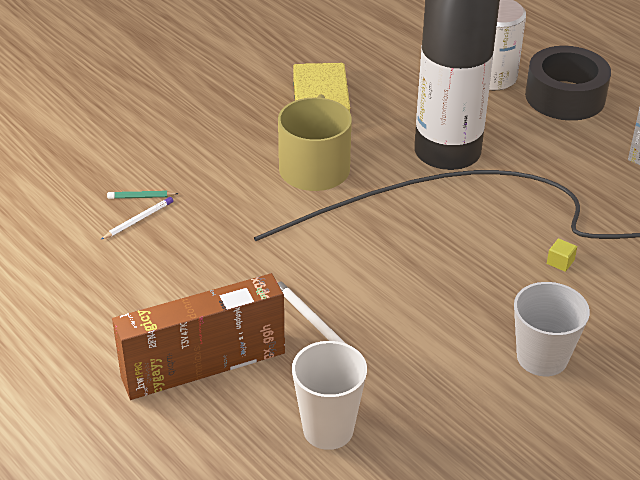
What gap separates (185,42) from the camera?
1787 millimetres

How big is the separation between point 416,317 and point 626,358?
233 millimetres

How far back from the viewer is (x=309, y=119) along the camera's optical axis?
1571 mm

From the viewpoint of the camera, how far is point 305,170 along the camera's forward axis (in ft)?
4.975

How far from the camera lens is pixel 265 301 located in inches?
49.79

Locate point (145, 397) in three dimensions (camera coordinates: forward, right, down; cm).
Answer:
(128.2, -18.3, 16.5)

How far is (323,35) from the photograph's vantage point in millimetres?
1804

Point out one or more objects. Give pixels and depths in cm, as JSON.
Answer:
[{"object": "pencil", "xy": [140, 194], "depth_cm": 151.8}]

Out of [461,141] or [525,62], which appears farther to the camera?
[525,62]

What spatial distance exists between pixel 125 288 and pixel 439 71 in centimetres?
45.6

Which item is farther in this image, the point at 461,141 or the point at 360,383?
the point at 461,141

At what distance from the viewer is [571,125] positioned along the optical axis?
5.391ft

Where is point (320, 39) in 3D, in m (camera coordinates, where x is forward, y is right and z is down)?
(1.796, 0.001, -0.294)

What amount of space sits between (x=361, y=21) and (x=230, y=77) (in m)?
0.240

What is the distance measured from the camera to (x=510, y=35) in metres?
1.640

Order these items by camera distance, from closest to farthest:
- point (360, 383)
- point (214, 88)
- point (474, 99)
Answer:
1. point (360, 383)
2. point (474, 99)
3. point (214, 88)

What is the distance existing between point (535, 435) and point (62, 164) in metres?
0.705

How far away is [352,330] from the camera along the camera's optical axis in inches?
53.42
